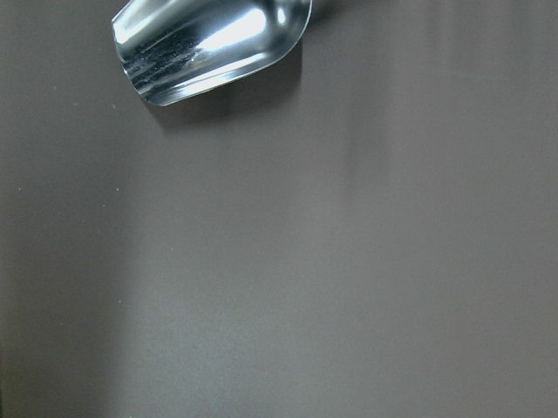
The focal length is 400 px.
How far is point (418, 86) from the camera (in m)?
0.337
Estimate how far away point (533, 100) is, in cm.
35.1
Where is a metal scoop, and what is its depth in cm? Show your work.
Position in the image: (180, 48)
Edge pixels: (117, 52), (287, 52)
Span in pixels = 287 - 117 = 170 px
True span ~ 12.2 cm
Depth = focal length * true span / span in pixels = 400 * 12.2 / 170 = 28.7 cm
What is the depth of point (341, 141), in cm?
33.1
